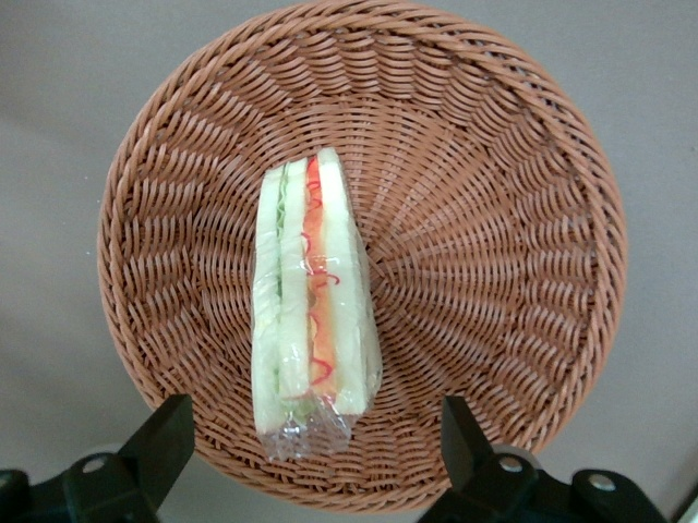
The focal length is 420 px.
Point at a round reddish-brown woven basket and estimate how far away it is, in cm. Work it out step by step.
Pixel: (514, 163)
Endpoints: (125, 365), (594, 139)
Size in pixels = sqrt((594 - 125)^2 + (365 - 139)^2) = 521 px
Actual size: about 28.9 cm
Depth = focal length * actual size / size in pixels = 420 * 28.9 / 521 = 23.3 cm
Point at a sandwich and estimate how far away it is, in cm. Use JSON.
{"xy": [311, 328], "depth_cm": 18.4}
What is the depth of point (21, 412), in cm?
33.2
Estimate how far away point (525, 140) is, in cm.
22.7
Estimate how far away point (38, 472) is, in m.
0.34
